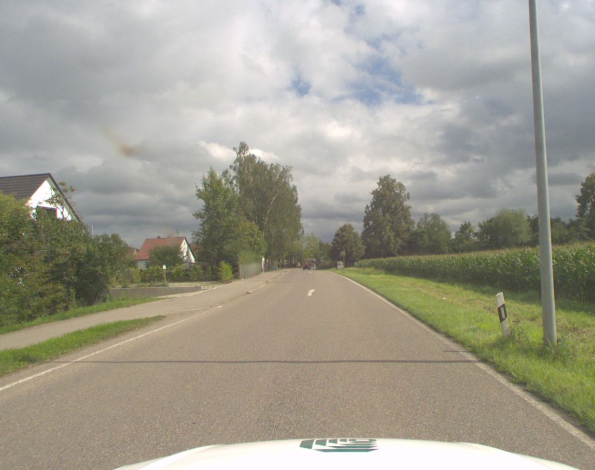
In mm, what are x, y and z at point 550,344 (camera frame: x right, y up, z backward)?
(3763, -1587, -6592)

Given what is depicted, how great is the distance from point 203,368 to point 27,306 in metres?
13.8

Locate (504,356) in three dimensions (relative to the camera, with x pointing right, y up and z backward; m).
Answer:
(3.13, -1.80, -6.75)

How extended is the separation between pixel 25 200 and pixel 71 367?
25.0 m

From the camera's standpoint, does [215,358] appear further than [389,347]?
No

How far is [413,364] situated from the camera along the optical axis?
664 centimetres

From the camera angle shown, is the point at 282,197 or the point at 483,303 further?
the point at 282,197

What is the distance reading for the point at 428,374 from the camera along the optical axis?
6078 millimetres

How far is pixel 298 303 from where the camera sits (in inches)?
715

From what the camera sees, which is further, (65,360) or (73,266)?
(73,266)

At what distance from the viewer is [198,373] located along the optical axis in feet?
21.9

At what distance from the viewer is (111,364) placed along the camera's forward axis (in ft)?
25.1

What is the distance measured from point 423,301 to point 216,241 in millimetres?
28022

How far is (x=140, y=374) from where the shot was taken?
6710mm

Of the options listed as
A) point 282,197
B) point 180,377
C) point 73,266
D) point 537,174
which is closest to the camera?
point 180,377

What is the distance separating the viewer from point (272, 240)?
2666 inches

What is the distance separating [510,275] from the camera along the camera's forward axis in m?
21.3

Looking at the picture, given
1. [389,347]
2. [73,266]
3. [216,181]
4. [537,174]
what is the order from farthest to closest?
[216,181] → [73,266] → [389,347] → [537,174]

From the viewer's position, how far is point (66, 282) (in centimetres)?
2129

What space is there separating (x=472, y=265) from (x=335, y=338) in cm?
2069

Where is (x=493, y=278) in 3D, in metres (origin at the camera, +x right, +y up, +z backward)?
(10.46, -2.27, -24.11)

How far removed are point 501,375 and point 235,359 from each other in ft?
13.2

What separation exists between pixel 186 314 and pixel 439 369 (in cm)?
1090
